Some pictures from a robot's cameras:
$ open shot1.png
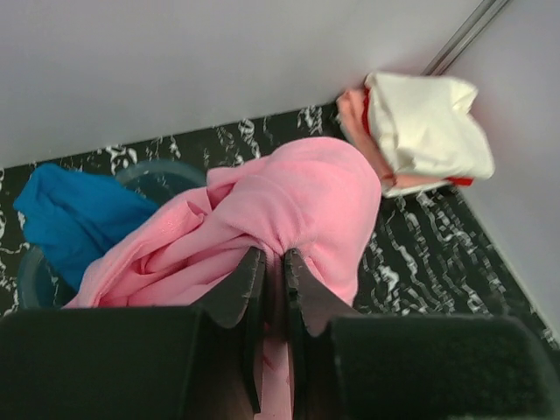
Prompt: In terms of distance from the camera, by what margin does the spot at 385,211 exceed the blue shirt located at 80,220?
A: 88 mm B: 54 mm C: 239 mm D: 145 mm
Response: C

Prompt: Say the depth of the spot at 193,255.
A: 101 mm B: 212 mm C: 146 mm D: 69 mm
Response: C

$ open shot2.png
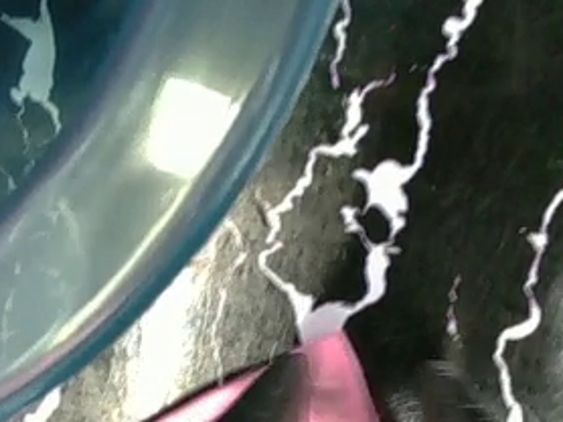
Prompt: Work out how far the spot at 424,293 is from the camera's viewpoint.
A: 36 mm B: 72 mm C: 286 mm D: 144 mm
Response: D

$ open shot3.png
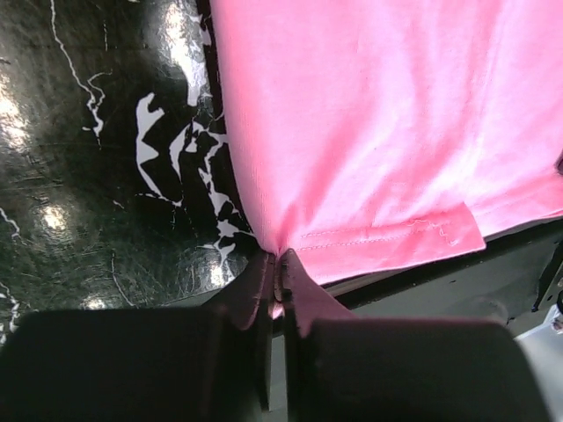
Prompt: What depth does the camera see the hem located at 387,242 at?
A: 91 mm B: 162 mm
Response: B

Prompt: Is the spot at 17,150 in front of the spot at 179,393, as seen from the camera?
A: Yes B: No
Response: B

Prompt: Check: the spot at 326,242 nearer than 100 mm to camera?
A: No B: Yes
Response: A

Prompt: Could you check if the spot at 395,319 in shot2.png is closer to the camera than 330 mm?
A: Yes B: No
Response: A

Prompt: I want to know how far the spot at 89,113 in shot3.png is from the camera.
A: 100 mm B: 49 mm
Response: A

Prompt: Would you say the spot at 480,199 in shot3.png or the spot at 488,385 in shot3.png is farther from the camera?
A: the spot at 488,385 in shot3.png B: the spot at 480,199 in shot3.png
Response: B

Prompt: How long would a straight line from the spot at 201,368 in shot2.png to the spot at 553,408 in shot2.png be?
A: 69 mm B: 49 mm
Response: A

